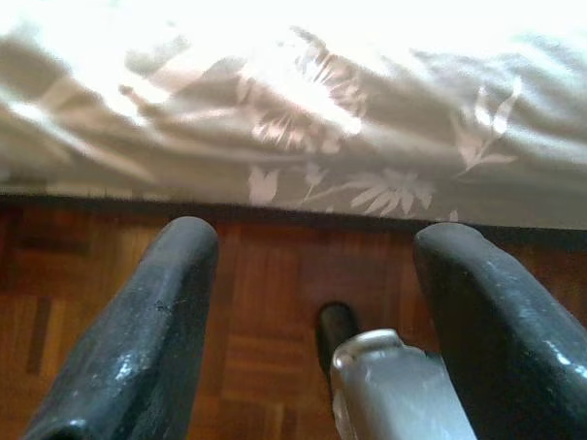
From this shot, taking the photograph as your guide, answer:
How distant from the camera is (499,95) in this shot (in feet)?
0.844

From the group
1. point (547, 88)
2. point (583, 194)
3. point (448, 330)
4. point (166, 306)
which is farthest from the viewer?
point (583, 194)

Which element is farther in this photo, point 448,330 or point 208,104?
point 208,104

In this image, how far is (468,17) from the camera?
0.857 feet

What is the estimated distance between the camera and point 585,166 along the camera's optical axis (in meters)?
0.273

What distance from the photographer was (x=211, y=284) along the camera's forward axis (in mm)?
96

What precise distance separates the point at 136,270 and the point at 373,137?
22.5cm

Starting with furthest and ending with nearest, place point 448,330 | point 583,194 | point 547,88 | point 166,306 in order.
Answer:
point 583,194, point 547,88, point 448,330, point 166,306

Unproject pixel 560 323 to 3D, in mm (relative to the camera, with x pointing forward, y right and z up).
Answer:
(61, 41, -16)

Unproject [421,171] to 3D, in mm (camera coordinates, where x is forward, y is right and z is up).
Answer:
(287, 92, 35)

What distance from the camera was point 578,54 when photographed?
10.07 inches

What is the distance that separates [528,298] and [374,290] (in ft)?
2.046

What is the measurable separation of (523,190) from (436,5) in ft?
0.481

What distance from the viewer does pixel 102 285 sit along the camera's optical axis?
688 mm

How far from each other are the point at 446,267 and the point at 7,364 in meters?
0.842

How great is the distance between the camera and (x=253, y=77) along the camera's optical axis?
26.5 cm

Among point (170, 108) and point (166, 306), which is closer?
point (166, 306)

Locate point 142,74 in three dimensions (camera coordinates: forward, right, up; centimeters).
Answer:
(26.9, -10.5, 10.0)

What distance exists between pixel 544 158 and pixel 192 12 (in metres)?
0.263

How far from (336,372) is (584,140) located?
0.821 ft

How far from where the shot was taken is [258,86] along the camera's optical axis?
0.870 ft

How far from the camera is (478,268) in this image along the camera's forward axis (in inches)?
2.96

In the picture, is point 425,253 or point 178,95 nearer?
point 425,253
